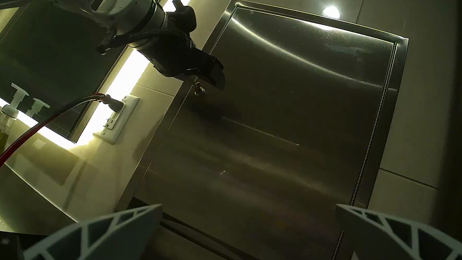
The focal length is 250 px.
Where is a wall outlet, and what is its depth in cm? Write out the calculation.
Location: (111, 131)
Opposite edges: (103, 140), (129, 95)
Size in the image = √((129 - 103)² + (140 - 95)²) = 52 px
Actual size ≈ 12.0 cm
Depth = focal length × actual size / size in the image = 250 × 12.0 / 52 = 57.7 cm
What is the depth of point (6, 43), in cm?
67.7
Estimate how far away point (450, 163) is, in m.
0.427
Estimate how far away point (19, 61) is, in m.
0.634
